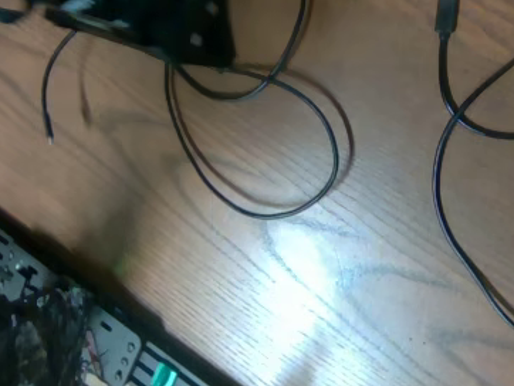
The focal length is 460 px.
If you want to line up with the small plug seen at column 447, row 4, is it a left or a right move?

right

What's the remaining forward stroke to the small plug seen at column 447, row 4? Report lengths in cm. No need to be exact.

32 cm

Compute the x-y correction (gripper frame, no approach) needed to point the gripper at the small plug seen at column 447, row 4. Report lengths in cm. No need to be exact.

12 cm to the right, then 4 cm up

